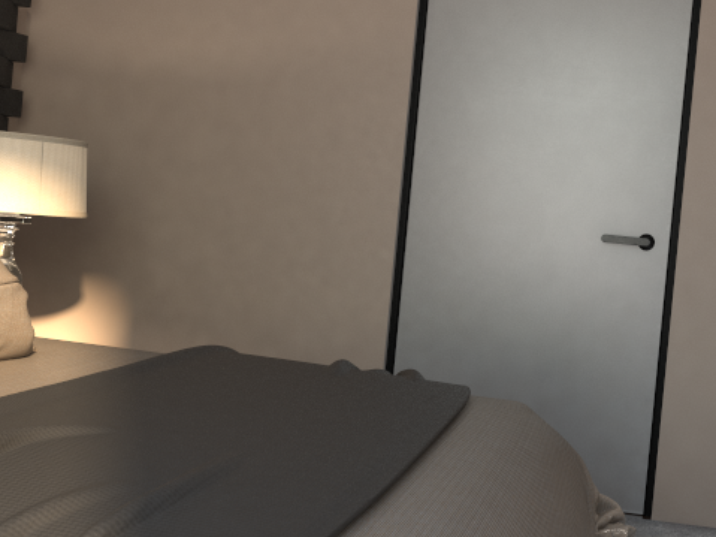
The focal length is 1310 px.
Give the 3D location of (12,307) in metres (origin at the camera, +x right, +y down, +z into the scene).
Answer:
(-0.65, 0.07, 2.54)

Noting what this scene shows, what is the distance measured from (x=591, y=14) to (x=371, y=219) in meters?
1.07

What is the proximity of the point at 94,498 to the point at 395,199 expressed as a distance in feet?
10.6

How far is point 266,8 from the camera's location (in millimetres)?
4814

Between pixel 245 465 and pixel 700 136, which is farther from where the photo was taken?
pixel 700 136

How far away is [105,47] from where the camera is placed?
4.95m

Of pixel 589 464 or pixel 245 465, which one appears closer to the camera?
pixel 245 465

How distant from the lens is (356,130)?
15.6 ft

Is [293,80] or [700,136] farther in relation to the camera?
[293,80]

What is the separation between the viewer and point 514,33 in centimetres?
467

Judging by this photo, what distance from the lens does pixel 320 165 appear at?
478cm

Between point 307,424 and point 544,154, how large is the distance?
2743mm

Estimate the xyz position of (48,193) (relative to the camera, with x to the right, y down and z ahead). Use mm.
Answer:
(-882, -215, 3839)

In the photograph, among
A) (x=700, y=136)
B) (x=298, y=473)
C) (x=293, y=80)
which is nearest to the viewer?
(x=298, y=473)

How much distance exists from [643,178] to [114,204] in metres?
1.95

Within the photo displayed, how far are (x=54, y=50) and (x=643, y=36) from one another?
2.18 m

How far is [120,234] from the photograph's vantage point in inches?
195

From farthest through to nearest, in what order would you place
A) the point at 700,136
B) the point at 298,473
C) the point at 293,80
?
the point at 293,80 → the point at 700,136 → the point at 298,473

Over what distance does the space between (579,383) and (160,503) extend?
10.7ft

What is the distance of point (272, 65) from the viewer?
4.81 m

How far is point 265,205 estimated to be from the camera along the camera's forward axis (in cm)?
483

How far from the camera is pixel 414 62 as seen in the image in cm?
474

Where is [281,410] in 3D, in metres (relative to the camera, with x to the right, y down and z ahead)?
(-0.13, 0.23, 2.20)
